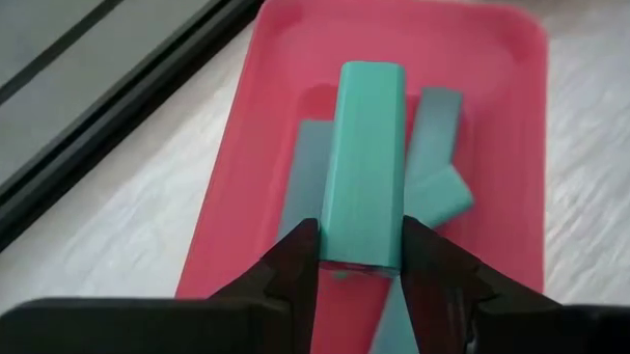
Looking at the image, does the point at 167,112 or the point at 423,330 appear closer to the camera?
the point at 423,330

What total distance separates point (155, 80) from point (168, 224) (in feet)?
0.322

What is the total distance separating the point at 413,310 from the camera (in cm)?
8.6

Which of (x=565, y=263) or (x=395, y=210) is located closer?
(x=395, y=210)

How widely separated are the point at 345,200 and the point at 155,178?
0.157 meters

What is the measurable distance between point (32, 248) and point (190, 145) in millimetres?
114

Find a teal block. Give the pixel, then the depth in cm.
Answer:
(364, 174), 10.0 cm

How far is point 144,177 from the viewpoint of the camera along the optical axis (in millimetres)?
211

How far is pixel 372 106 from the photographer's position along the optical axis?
0.359 feet

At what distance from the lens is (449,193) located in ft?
0.534

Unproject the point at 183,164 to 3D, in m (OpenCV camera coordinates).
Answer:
(-0.083, -0.008, 0.211)

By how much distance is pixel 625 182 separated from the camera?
183 millimetres

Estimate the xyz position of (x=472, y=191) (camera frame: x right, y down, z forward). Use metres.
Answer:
(0.089, 0.008, 0.188)

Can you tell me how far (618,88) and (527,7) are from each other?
7.6 centimetres

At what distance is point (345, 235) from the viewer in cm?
9.4

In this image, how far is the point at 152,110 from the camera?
0.737ft

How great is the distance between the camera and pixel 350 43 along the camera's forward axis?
18.1 centimetres

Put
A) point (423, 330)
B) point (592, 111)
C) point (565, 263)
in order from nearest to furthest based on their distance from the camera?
point (423, 330), point (565, 263), point (592, 111)
